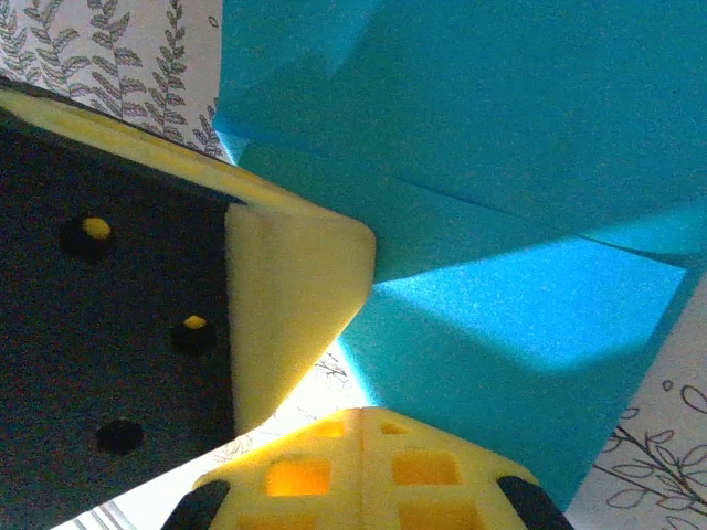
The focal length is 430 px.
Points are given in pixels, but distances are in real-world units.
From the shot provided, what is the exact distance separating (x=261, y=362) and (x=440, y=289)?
1.49 inches

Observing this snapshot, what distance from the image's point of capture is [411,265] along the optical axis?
0.085 meters

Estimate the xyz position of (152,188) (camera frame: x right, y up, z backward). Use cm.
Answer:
(-2.3, 0.9, -4.8)

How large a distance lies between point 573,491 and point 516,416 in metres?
0.018

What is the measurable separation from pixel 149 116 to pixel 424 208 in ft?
0.267

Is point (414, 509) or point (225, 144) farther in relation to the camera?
point (225, 144)

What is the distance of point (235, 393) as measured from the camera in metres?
0.061

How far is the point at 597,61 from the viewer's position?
6.0 cm

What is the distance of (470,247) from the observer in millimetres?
78

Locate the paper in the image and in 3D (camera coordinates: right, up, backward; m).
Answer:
(498, 144), at (0.023, 0.020, -0.071)

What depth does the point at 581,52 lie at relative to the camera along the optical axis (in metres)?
0.061

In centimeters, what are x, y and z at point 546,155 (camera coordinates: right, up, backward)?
(3.0, 1.7, -6.7)

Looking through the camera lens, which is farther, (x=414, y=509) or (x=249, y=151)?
(x=249, y=151)

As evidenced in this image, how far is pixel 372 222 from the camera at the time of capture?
0.087 m

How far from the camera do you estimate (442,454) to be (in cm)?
7.0

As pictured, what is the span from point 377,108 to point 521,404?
6.1 cm

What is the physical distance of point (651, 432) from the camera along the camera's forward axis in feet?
0.234

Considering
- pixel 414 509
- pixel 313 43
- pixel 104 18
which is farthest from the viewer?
pixel 104 18
